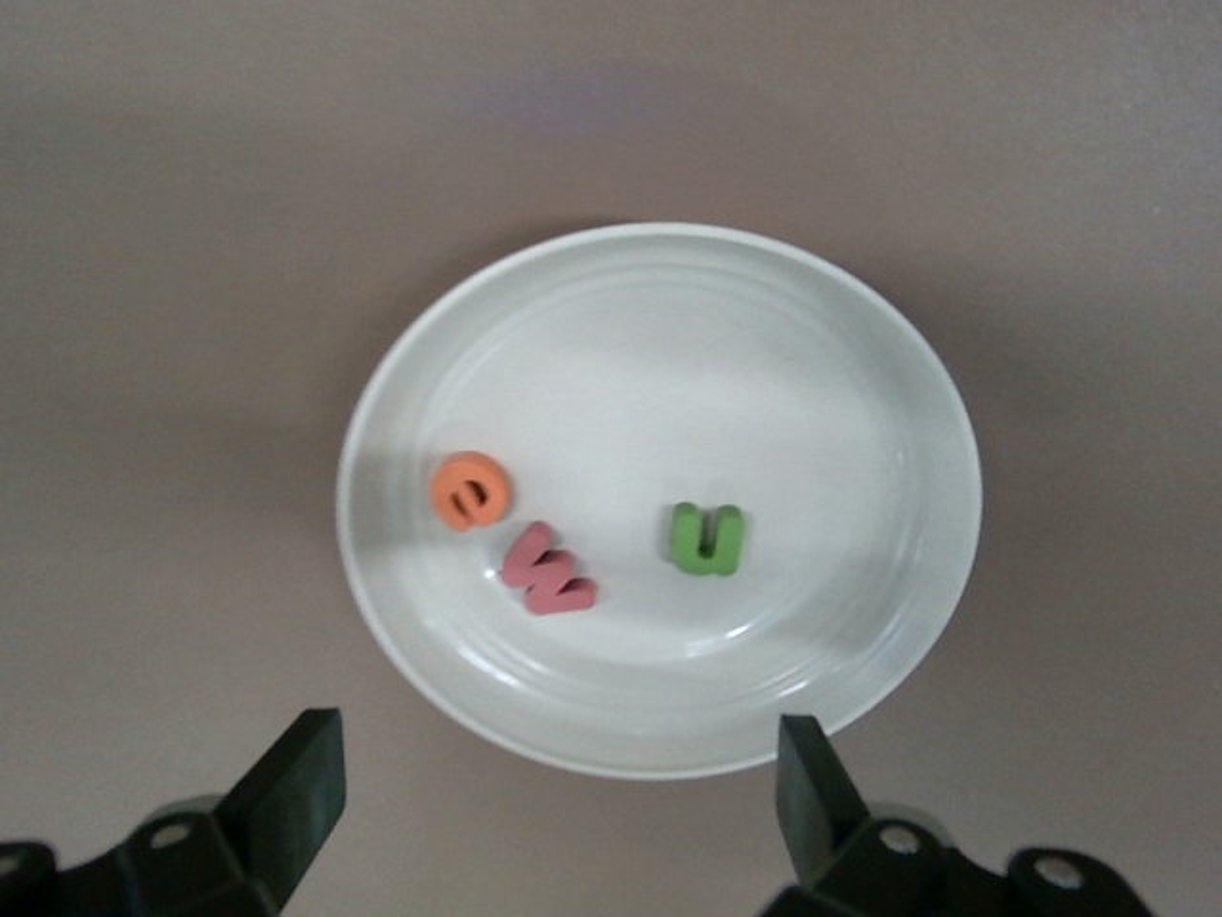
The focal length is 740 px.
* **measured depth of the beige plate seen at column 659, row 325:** 22.2 cm
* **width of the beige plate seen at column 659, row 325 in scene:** 19.5 cm
